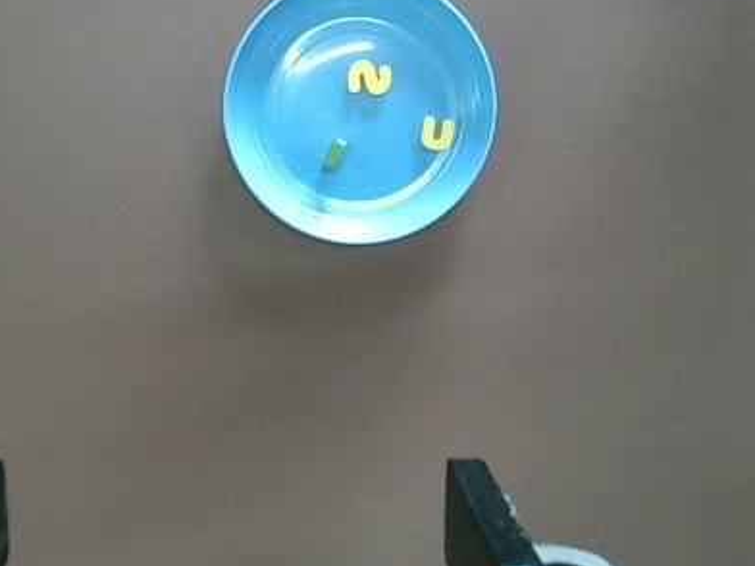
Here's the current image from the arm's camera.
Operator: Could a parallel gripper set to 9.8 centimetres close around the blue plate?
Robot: Nope.
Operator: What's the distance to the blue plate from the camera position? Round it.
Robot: The depth is 55 centimetres.
